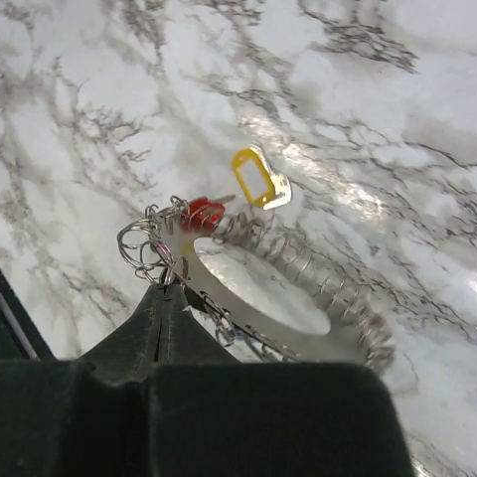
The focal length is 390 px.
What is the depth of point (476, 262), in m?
0.227
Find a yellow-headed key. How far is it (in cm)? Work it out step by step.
Position in the image: (251, 178)
Edges: (246, 147), (276, 207)
Size in the image = √((276 − 246)² + (207 − 147)²) = 67 px
Physical size ≈ 5.3 cm
Depth = focal length × physical size ÷ size in the image = 390 × 5.3 ÷ 67 = 30.9 cm
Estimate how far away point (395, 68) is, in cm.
25.5
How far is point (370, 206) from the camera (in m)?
0.257
